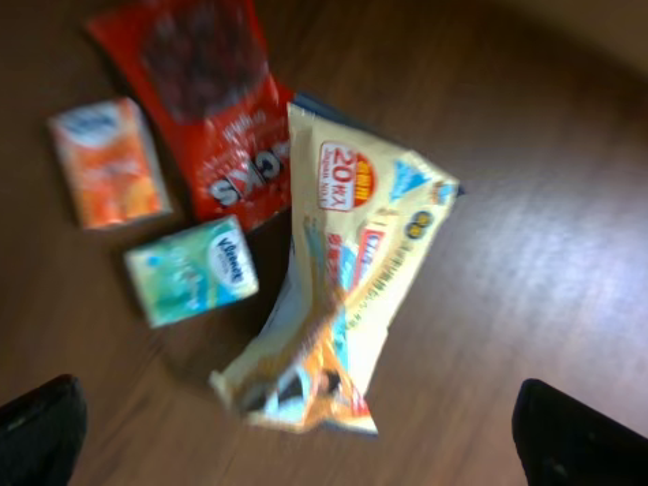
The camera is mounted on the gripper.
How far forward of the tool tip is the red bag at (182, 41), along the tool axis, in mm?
Approximately 259 mm.
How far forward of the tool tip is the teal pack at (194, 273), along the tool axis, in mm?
Approximately 193 mm.
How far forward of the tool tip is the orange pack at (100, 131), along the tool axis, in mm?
Approximately 213 mm.
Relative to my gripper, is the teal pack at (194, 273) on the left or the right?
Left.
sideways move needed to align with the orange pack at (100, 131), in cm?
Left: 12.8 cm.
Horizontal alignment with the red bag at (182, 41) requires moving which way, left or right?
Left.
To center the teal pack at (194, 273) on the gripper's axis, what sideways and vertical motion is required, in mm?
Left: 72 mm, then down: 76 mm.
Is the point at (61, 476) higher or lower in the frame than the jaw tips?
Lower.
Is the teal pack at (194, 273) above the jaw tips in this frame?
Yes.
